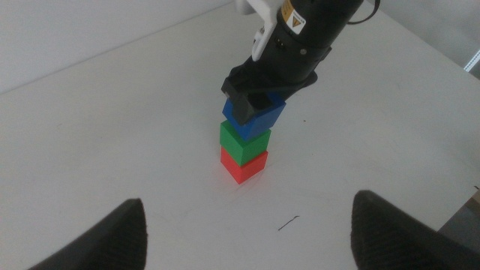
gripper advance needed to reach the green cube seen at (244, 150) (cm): 31
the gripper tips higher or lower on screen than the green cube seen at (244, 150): lower
